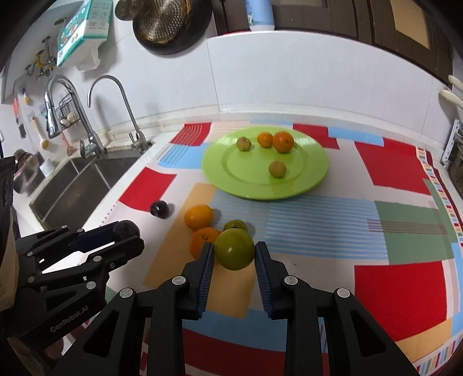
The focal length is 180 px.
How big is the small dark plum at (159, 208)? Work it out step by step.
Physical size ≈ 2.9 cm
Opposite edges: (150, 205), (169, 212)
Size in pixels = √((169 − 150)² + (212 − 205)²) = 20 px
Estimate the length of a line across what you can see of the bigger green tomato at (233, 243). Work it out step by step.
Physical size ≈ 2.7 cm
Opposite edges: (231, 228), (237, 270)
Size in pixels = √((237 − 231)² + (270 − 228)²) = 42 px
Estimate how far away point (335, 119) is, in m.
0.337
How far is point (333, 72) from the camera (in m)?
0.269
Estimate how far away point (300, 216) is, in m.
0.217
